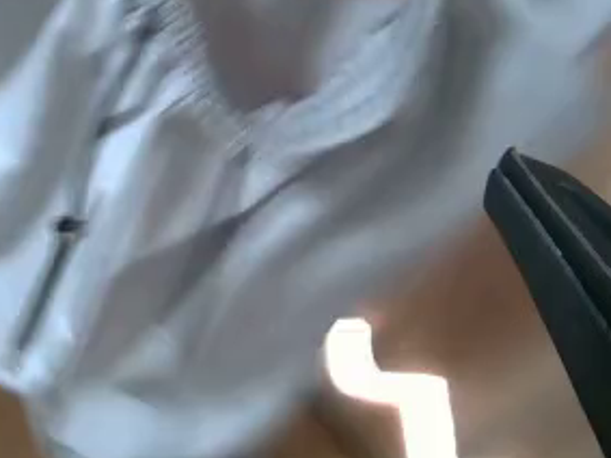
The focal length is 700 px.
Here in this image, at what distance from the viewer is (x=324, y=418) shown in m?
1.15

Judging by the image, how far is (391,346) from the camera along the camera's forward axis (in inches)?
46.58

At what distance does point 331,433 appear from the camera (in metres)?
1.14

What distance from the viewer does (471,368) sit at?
1065 mm

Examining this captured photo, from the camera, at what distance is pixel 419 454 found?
3.809 feet

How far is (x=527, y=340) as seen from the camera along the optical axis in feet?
3.13

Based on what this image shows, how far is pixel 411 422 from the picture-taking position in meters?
1.19

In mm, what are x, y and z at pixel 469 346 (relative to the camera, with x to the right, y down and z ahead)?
(227, 167, 1045)

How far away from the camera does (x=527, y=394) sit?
1.00 metres

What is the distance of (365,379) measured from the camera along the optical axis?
3.967ft
